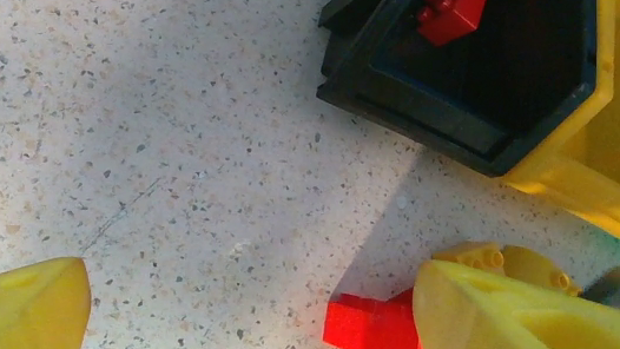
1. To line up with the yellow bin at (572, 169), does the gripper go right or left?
right
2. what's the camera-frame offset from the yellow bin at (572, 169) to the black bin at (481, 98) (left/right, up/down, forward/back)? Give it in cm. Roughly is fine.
left by 4, up by 4, forward by 2
